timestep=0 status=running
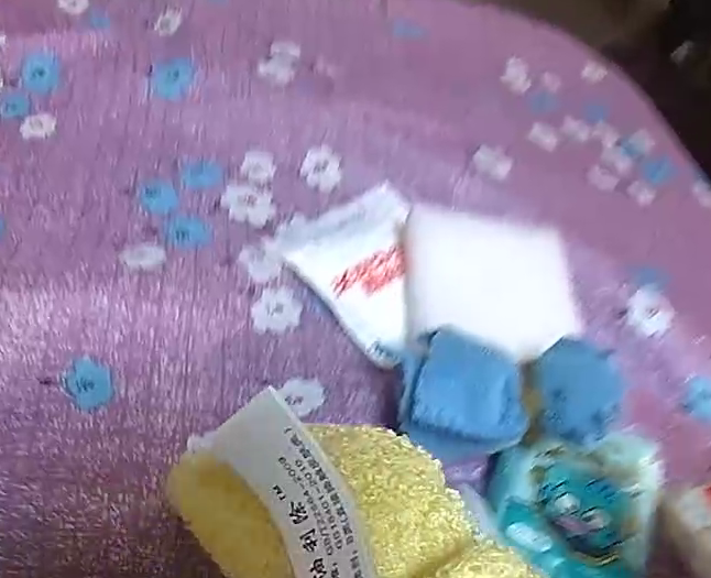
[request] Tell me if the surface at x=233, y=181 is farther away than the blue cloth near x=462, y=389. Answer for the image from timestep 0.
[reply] Yep
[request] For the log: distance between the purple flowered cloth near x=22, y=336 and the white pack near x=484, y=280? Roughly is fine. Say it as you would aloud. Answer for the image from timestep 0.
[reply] Seventeen centimetres
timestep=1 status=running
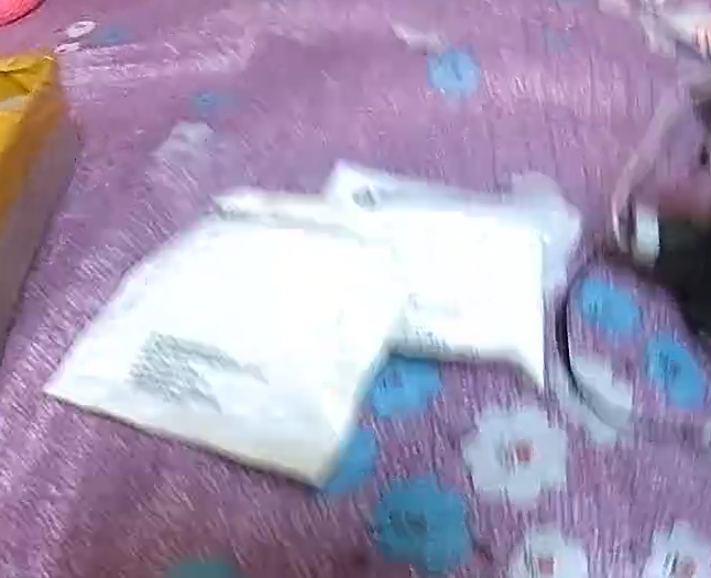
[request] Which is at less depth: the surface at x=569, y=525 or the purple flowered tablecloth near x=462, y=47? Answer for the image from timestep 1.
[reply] The surface at x=569, y=525
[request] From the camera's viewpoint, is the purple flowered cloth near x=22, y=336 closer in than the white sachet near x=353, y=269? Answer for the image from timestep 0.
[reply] Yep
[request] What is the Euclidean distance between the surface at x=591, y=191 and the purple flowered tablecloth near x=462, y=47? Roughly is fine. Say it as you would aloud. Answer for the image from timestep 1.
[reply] Eleven centimetres
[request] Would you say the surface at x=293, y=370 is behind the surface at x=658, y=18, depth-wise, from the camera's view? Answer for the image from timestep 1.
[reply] Nope
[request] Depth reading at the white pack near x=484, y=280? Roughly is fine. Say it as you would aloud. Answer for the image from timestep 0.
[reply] Twenty-six centimetres
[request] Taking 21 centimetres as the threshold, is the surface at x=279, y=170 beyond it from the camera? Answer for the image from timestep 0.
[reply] Yep
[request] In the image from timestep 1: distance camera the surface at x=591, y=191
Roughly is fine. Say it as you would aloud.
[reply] Twenty-one centimetres
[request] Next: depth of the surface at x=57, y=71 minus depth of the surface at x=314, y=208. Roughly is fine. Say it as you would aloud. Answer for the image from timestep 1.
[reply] Four centimetres
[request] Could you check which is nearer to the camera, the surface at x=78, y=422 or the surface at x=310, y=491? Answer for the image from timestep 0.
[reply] The surface at x=310, y=491
